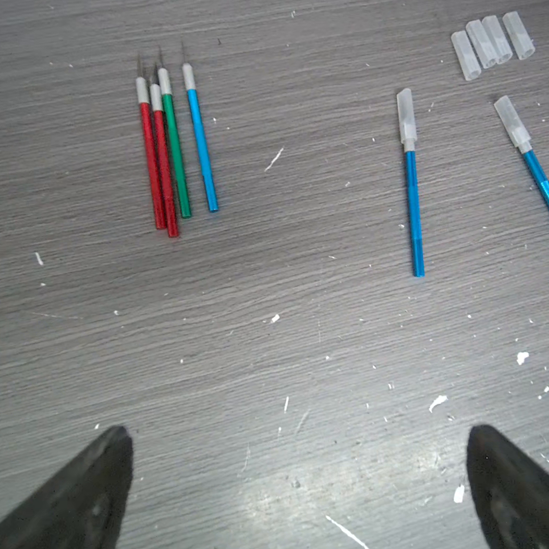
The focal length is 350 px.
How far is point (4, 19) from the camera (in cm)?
28.2
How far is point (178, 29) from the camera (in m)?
0.292
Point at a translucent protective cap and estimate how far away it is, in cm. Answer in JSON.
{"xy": [504, 107], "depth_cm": 29.3}
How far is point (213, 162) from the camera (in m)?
0.276
